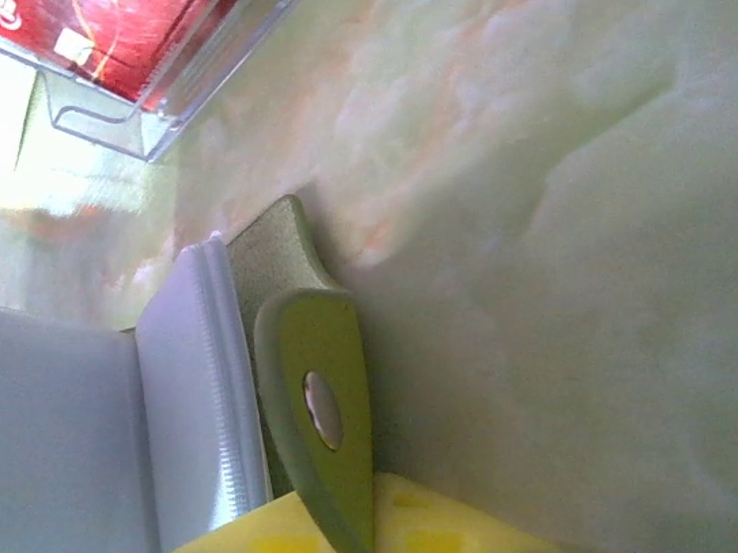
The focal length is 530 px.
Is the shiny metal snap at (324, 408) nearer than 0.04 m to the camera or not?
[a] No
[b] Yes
a

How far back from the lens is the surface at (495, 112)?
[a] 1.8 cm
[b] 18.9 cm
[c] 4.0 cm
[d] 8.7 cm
d

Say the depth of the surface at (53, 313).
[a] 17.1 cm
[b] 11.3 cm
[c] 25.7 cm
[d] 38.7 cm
c

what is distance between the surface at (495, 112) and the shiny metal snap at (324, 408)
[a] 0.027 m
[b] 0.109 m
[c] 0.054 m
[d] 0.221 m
c

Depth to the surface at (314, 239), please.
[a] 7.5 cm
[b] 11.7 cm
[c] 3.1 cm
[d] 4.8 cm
b

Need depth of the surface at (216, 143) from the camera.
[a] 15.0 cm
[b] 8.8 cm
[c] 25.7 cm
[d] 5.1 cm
a

